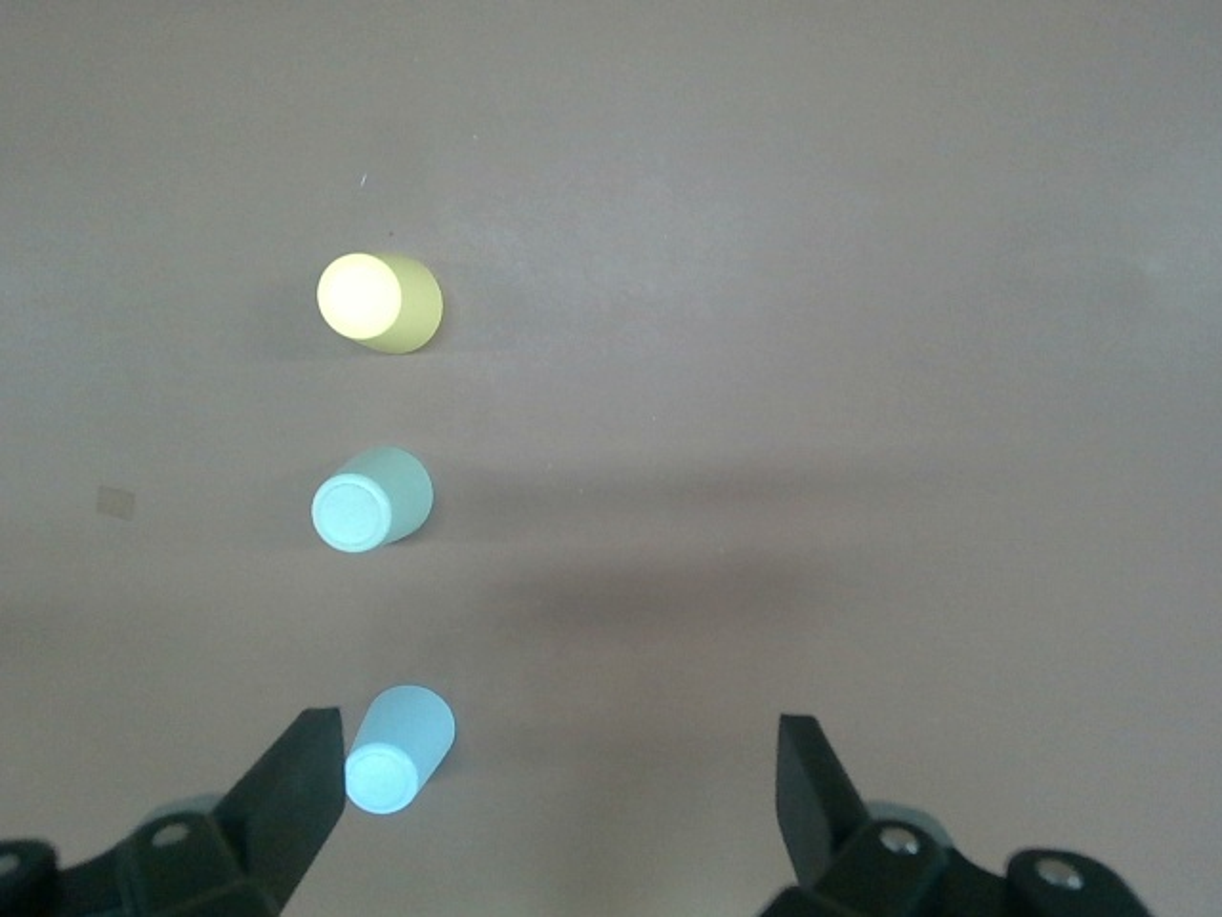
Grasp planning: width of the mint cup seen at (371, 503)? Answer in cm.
Maybe 6.8 cm.
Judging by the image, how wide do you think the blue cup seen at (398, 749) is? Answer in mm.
It measures about 64 mm.
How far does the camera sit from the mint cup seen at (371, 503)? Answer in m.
Looks like 0.510 m.
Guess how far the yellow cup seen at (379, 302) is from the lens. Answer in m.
Roughly 0.492 m.
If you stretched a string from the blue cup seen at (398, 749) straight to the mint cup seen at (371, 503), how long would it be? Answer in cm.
It comes to 17.8 cm.
